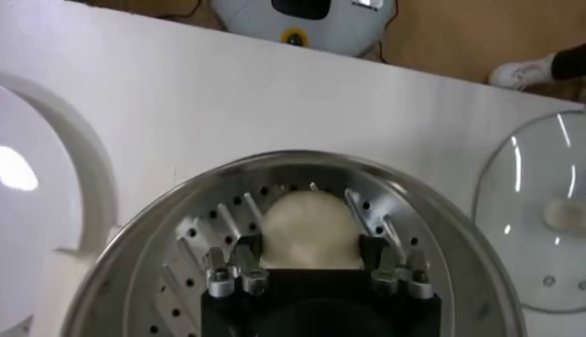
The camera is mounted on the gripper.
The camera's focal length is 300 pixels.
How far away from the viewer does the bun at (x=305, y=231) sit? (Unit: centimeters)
22

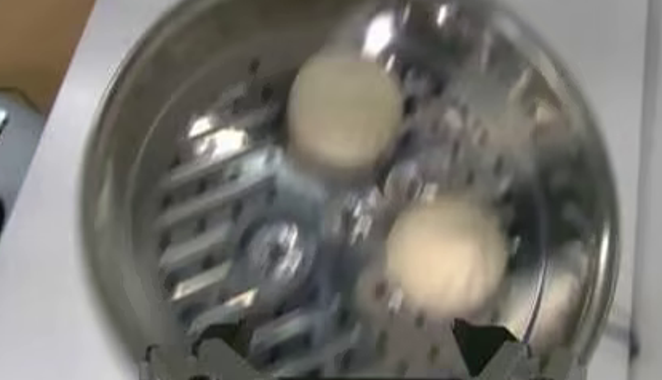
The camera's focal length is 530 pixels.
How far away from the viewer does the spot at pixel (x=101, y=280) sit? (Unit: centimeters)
26

